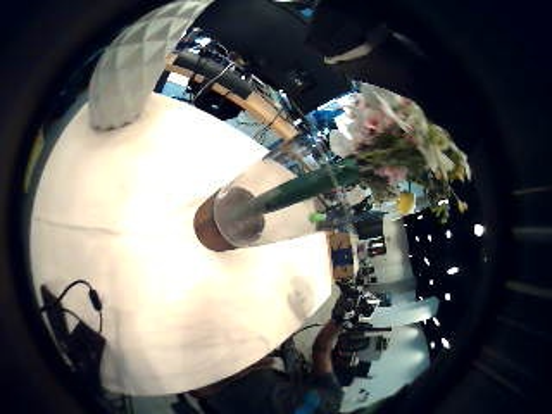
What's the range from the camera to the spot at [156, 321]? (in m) ~0.185 metres
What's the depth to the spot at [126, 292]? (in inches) ~6.9 inches
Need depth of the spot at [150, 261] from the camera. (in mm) ~227 millimetres
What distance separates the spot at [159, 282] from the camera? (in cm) ~22.3 centimetres
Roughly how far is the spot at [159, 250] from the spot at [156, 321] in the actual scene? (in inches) ~5.9 inches
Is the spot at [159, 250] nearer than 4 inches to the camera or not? nope
